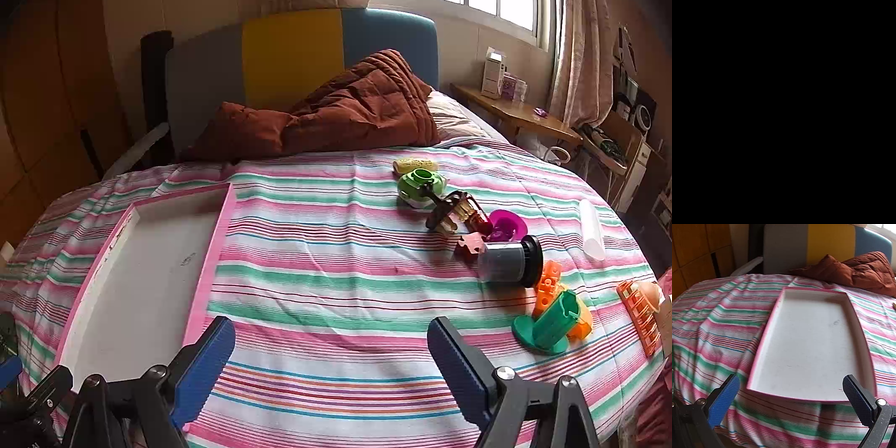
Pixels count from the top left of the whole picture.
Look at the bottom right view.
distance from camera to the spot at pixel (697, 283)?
The camera is 62.0 centimeters from the spot at pixel (697, 283).

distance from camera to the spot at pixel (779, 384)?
The camera is 18.5 centimeters from the spot at pixel (779, 384).

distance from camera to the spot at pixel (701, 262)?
The camera is 75.8 centimeters from the spot at pixel (701, 262).

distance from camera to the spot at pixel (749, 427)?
The camera is 14.0 centimeters from the spot at pixel (749, 427).

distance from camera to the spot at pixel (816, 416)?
The camera is 14.6 centimeters from the spot at pixel (816, 416).

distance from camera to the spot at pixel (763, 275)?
The camera is 51.9 centimeters from the spot at pixel (763, 275).

